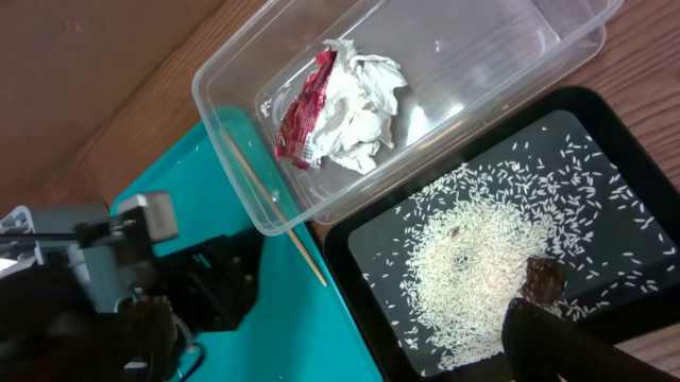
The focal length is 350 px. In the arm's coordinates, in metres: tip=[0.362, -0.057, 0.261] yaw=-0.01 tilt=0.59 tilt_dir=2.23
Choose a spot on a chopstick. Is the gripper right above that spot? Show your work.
Chopstick: pixel (225, 137)
Spot straight below the gripper: (441, 230)
Gap right in the image ≈ -0.190 m
Gap up in the image ≈ 0.090 m
Image right, in the arm's axes = (cos(yaw), sin(yaw)) = (cos(-0.01), sin(-0.01)) = (1.000, -0.010)
Image up, in the arm's axes = (-sin(yaw), cos(yaw)) = (0.010, 1.000)
Move = gap right × image right + gap up × image up = -0.190 × (1.000, -0.010) + 0.090 × (0.010, 1.000) = (-0.189, 0.092) m
New position = tip + move = (0.362, -0.057) + (-0.189, 0.092) = (0.173, 0.035) m
Distance to move = √((-0.189)² + 0.092²) = 0.210 m
Lined up (within 0.02 m)? 0.210 ≥ 0.02, so no
